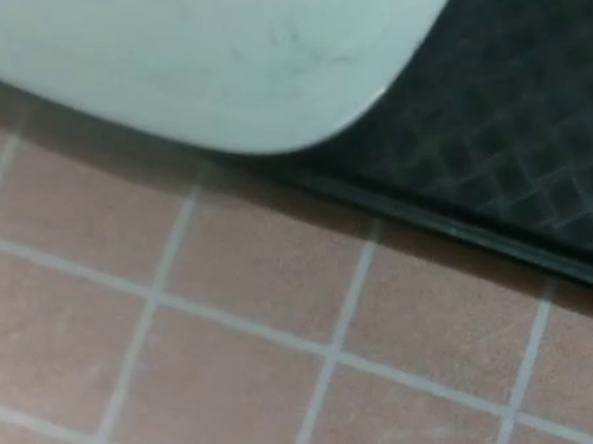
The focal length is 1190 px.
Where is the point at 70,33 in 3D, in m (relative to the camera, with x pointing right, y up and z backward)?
(-0.060, 0.050, -0.331)

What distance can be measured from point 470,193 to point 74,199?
0.105 m

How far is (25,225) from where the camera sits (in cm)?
32.6

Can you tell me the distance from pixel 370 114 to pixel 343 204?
0.026 meters

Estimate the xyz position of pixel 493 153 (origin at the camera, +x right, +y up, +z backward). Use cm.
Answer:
(5.3, 1.9, -31.8)

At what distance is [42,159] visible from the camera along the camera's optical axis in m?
0.329

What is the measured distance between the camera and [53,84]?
329 millimetres

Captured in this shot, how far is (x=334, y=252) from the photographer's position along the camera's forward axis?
0.319m

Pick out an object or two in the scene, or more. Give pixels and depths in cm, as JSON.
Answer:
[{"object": "pink worktop", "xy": [116, 363], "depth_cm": 31.9}]

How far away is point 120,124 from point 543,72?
0.377ft

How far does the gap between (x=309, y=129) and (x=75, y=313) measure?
7.8 cm

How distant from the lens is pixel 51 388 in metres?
0.319

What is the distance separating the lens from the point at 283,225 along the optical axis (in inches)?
12.66

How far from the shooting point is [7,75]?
0.330 metres

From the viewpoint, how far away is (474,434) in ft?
1.015
